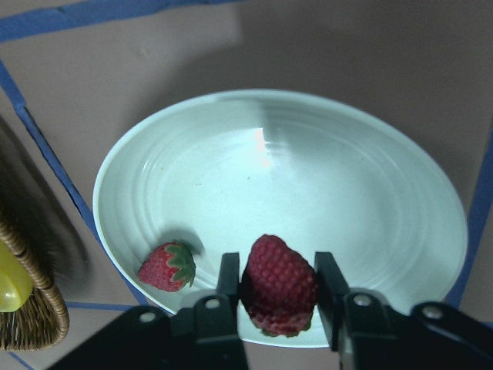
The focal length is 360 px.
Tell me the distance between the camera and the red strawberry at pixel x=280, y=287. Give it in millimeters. Somewhere near 126 mm.
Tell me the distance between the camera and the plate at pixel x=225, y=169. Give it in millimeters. Somewhere near 186 mm.
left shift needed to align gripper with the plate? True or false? true
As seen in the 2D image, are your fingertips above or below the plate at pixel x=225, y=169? In the 2D image, the fingertips are below the plate at pixel x=225, y=169.
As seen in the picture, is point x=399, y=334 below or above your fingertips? In the picture, point x=399, y=334 is below the fingertips.
